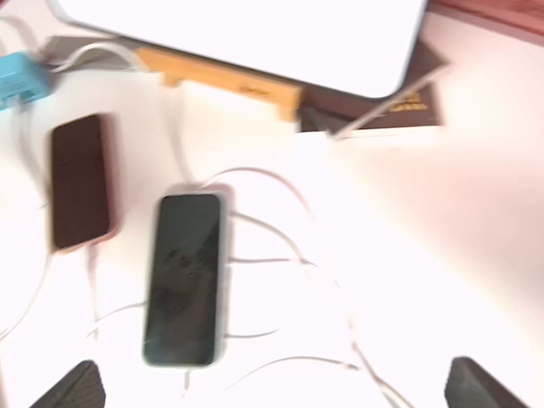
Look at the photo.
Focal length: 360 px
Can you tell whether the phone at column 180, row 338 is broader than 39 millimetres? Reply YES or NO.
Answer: YES
